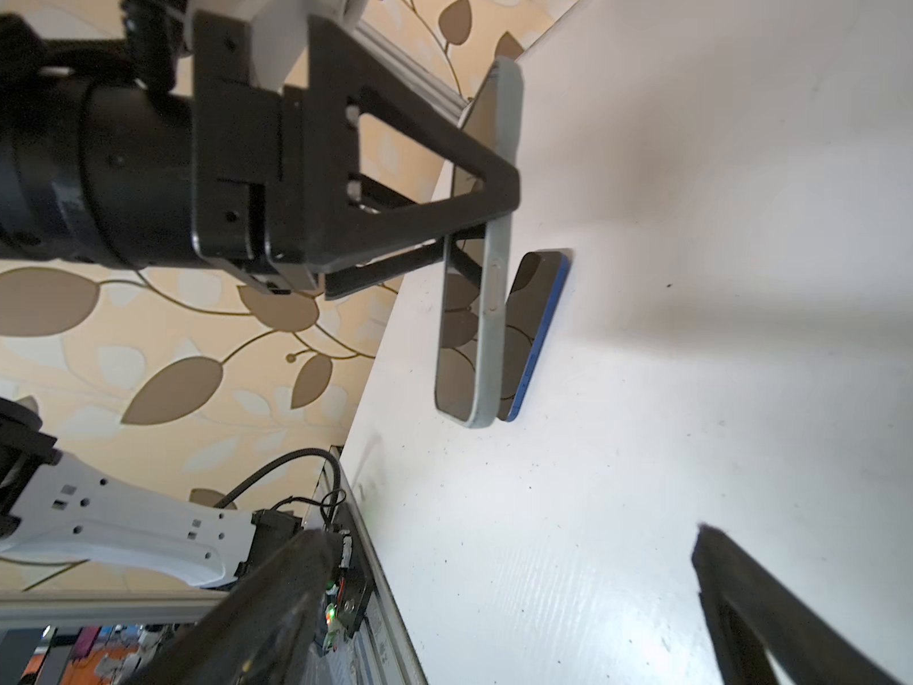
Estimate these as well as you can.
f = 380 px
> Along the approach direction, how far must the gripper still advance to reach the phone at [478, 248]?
It's 9.9 centimetres.
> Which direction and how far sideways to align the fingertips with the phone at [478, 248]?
Around 1.2 centimetres to the left.
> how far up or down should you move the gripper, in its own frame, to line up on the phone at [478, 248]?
It's 4.6 centimetres up in the gripper's frame.
